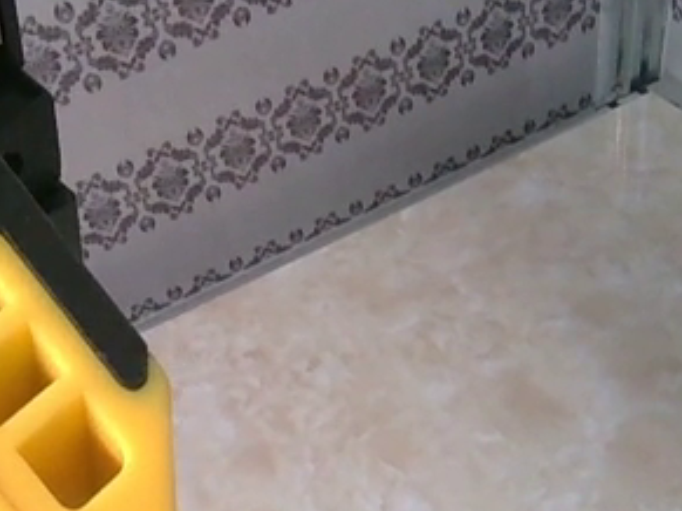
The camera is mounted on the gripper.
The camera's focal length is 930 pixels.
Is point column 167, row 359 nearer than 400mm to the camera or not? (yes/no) no
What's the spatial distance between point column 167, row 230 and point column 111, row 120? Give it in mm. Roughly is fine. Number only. 115
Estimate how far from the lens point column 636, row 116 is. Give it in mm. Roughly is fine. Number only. 813
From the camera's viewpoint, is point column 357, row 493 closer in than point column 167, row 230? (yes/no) yes
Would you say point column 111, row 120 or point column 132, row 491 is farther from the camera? point column 111, row 120
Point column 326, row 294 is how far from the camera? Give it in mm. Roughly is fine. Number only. 713
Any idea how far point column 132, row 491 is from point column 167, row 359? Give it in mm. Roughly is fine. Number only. 597
